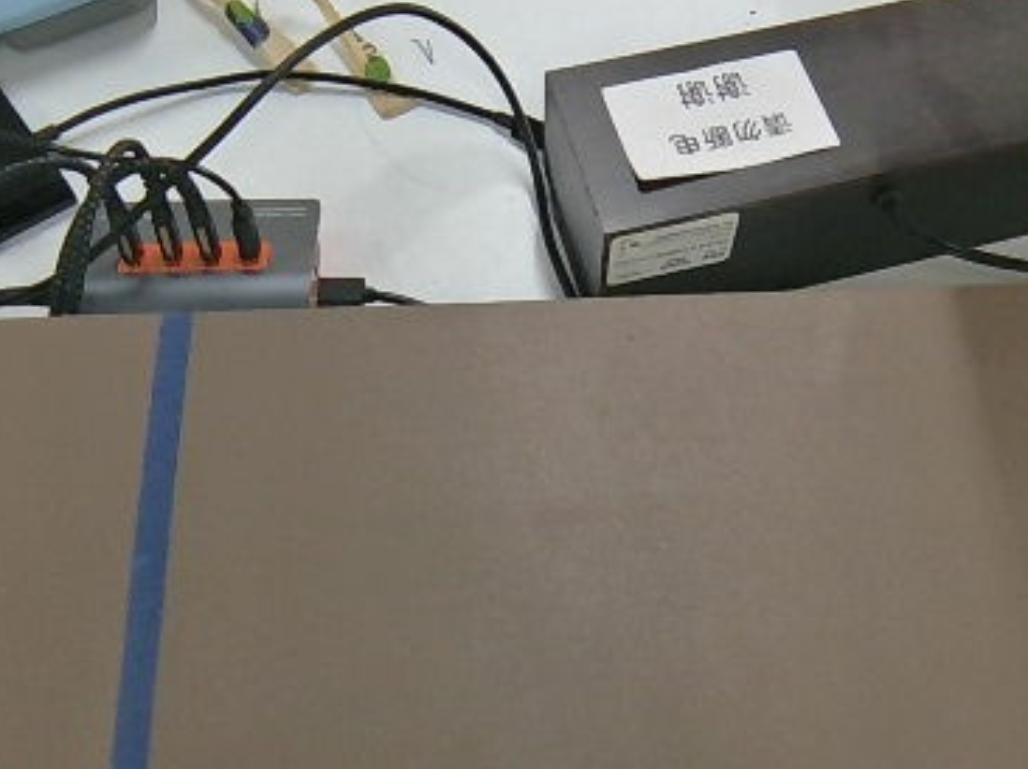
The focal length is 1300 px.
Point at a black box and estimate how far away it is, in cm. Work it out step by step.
Location: (846, 127)
Opposite edges: (835, 16), (884, 266)
Span in the image = √((884 − 835)² + (266 − 16)²) = 255 px
Actual span ≈ 10.0 cm
Depth = focal length × actual span ÷ span in the image = 1300 × 10.0 ÷ 255 = 51.0 cm
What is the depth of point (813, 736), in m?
0.356
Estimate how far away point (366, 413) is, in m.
0.394
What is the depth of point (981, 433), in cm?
39.6
